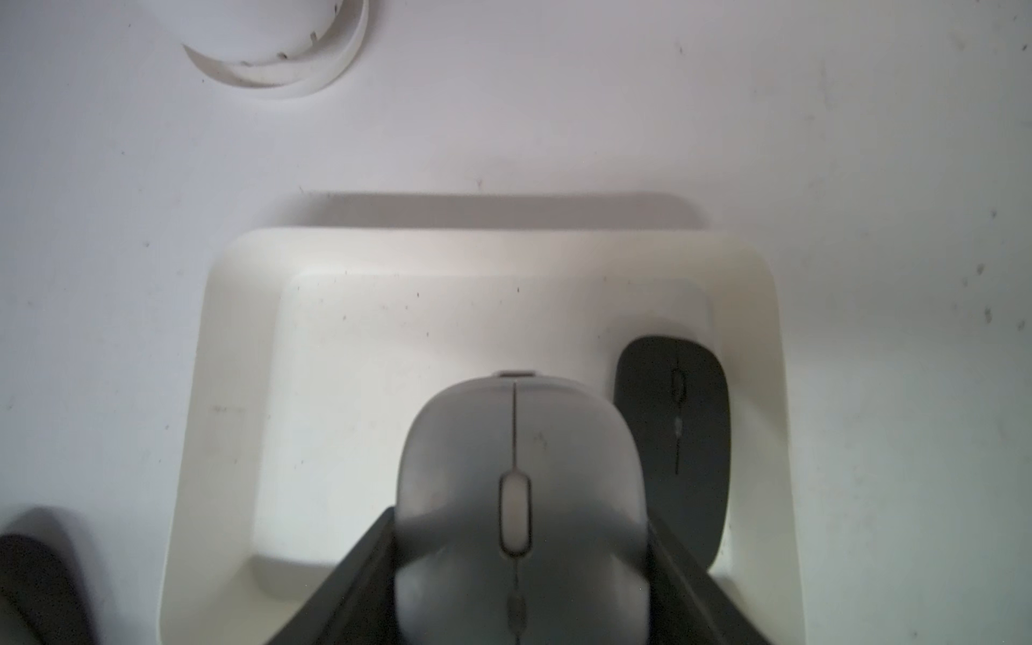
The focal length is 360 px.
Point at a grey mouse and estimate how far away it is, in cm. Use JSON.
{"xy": [521, 518], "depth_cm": 6.8}
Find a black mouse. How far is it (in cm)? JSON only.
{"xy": [672, 384], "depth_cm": 17.9}
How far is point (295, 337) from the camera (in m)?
0.209
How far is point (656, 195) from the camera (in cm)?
21.8
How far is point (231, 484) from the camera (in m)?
0.182
